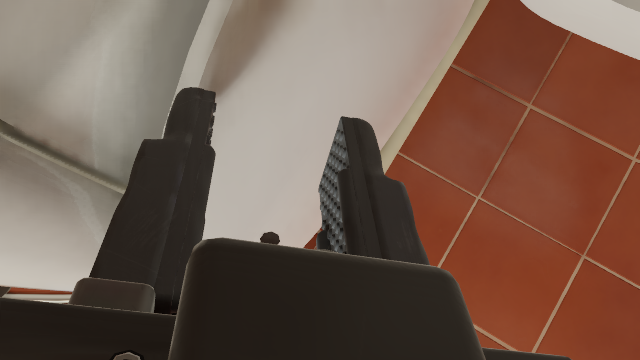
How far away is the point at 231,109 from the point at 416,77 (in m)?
0.276

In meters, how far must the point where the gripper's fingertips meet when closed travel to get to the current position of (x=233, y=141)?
0.044

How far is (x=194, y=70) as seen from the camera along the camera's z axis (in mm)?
160

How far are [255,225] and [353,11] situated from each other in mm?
120

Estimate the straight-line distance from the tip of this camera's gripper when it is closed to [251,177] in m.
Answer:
0.077

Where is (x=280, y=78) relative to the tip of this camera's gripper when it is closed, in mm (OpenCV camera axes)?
(-1, -29, 45)

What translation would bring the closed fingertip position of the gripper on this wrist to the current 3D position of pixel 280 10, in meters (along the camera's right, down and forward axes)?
(0.002, -0.046, 0.017)

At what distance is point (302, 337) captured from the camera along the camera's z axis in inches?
1.88

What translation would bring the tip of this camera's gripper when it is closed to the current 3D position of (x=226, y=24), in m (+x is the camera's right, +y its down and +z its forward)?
(-0.013, -0.035, -0.003)

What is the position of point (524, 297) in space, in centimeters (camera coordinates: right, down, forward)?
(26.4, 15.2, 66.2)

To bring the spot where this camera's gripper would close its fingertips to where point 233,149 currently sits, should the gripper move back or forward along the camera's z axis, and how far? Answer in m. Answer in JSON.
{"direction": "forward", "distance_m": 0.043}

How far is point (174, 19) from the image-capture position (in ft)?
0.602

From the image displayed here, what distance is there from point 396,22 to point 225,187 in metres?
0.150

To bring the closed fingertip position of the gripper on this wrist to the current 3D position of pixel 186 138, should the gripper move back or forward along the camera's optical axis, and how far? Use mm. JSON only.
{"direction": "back", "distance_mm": 35}

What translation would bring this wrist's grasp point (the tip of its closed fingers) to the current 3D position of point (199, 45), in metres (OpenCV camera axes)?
(-0.022, -0.030, 0.001)

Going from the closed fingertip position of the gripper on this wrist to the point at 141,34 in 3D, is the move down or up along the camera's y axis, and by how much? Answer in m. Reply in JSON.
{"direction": "up", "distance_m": 0.038}

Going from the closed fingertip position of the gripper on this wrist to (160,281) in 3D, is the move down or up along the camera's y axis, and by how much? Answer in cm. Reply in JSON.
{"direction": "down", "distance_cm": 2.9}

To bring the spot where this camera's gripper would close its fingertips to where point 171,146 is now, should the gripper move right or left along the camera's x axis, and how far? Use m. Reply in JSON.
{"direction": "left", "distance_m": 0.019}

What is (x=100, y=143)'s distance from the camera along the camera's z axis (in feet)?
0.588

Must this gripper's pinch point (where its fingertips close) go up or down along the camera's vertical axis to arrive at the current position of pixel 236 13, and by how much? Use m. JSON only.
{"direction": "up", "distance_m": 0.039}
